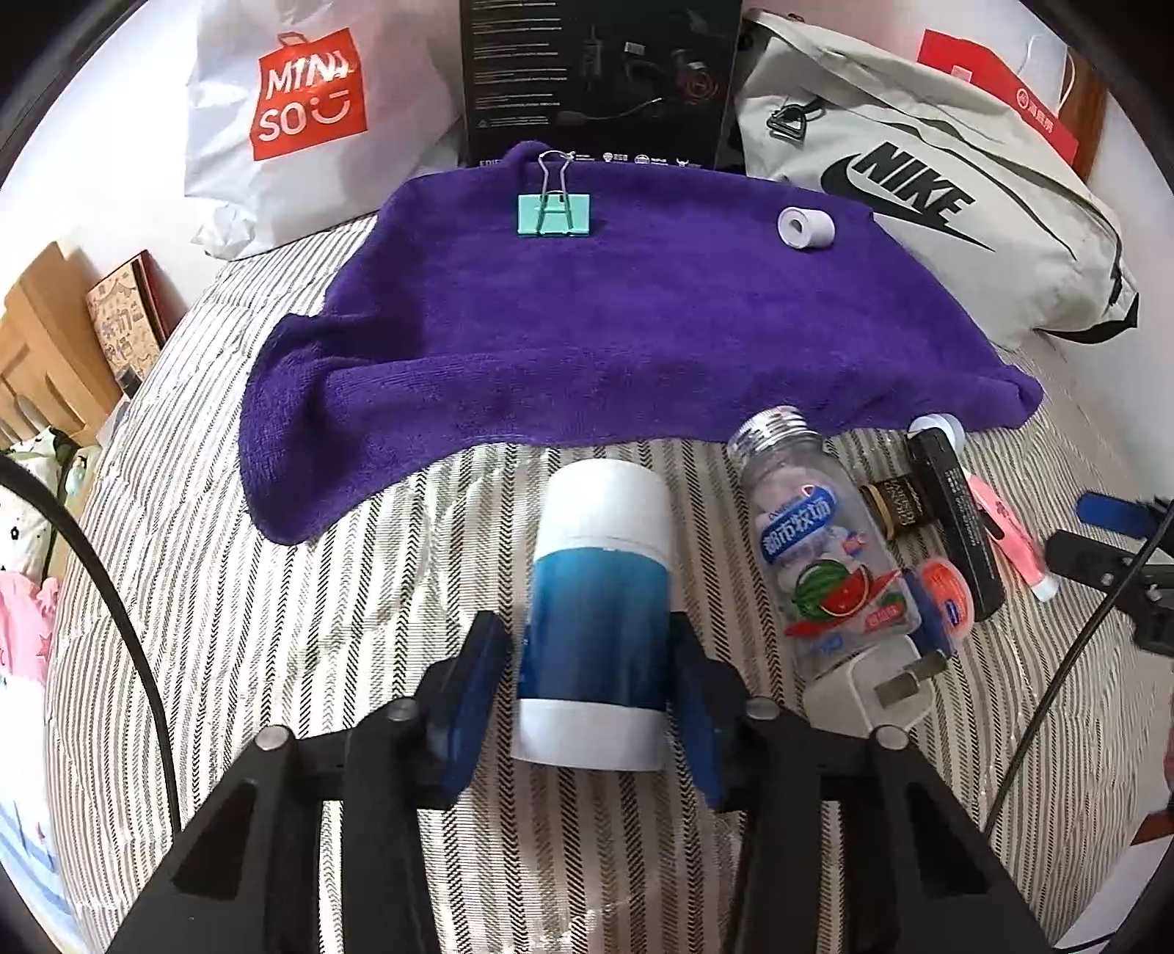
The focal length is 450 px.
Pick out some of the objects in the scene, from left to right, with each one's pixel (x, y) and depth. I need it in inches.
green binder clip: [560, 212]; 8.7 in
blue and white bottle: [593, 687]; 3.4 in
purple towel: [695, 303]; 7.8 in
white tape roll: [799, 228]; 9.3 in
clear candy jar: [840, 591]; 4.0 in
white plastic charger: [844, 700]; 3.7 in
orange round container: [943, 583]; 4.5 in
white tape roll: [949, 424]; 5.8 in

